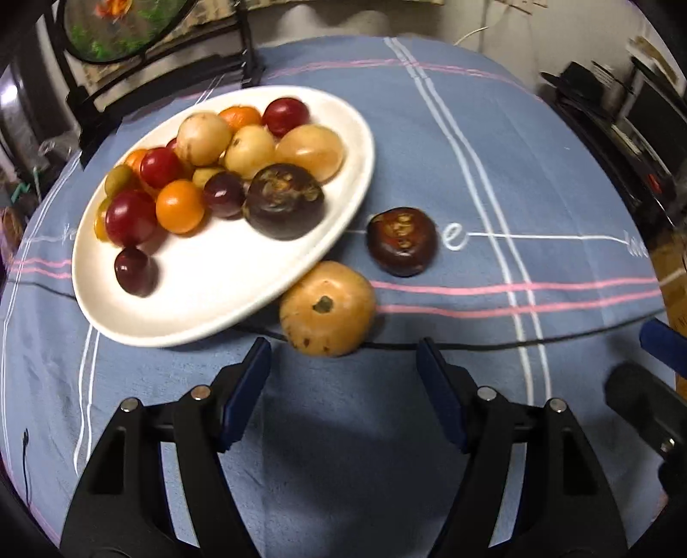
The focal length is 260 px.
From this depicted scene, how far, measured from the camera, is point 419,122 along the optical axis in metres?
0.205

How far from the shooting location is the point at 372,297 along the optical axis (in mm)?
120

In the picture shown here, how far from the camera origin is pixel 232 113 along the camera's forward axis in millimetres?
169

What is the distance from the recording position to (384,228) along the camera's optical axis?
14.2 centimetres

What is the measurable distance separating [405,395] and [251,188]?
0.137m

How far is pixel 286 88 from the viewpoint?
0.205m

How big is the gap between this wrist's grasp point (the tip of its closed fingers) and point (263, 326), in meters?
0.043

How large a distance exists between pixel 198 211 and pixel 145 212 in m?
0.038

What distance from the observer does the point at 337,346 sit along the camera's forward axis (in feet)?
0.367

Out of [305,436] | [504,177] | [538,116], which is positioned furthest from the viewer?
[538,116]

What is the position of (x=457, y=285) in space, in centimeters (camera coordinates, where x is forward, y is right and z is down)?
(14.0, 6.5, 0.7)

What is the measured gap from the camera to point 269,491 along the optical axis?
9.3 cm

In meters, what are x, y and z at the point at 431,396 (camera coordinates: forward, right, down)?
(0.091, 0.035, 0.049)

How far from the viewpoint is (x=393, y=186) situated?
174mm

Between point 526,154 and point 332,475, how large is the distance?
0.925 feet

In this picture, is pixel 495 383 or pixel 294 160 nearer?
pixel 495 383

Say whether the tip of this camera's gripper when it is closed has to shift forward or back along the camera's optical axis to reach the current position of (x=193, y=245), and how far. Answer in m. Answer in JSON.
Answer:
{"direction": "forward", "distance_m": 0.026}

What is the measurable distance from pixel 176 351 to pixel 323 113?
20.6 cm

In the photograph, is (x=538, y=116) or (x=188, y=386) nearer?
(x=188, y=386)

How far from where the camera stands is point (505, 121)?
20.6 centimetres

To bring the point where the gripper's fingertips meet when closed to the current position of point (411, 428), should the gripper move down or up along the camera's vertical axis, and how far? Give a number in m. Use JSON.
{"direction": "down", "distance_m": 0.040}

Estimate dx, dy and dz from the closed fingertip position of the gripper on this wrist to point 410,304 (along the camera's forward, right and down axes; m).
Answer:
(0.006, 0.036, -0.017)

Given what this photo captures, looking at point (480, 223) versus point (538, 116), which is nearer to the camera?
point (480, 223)

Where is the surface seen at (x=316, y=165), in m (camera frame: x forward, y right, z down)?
(0.155, -0.017, -0.067)

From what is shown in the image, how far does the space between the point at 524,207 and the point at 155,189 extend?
0.873ft

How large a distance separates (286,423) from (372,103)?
0.275 metres

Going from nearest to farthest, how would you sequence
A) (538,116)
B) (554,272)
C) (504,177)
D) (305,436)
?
(305,436) < (554,272) < (504,177) < (538,116)
